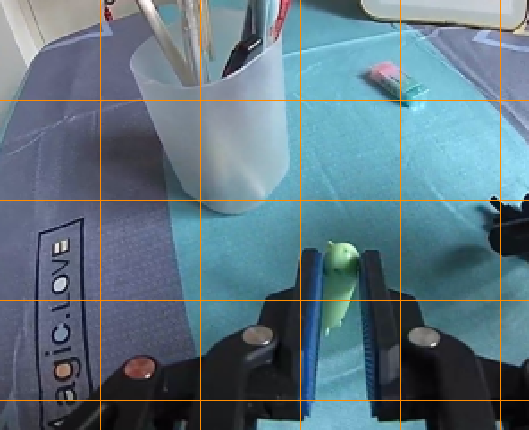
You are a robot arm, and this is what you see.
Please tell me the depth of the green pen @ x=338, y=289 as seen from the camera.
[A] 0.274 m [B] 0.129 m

B

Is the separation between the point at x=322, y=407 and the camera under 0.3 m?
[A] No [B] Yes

B

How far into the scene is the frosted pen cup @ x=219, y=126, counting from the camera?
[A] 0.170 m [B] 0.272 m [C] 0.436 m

A

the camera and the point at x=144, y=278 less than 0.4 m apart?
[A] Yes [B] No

A

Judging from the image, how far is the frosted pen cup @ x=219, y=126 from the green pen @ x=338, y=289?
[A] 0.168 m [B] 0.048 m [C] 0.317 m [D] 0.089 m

D

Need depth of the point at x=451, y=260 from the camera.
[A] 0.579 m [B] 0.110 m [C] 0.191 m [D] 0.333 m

C

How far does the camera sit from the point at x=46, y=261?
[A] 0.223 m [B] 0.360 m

A

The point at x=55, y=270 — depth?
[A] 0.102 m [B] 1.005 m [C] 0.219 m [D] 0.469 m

C

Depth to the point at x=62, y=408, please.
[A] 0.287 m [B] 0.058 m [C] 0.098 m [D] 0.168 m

D

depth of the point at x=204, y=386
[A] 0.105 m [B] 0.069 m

B

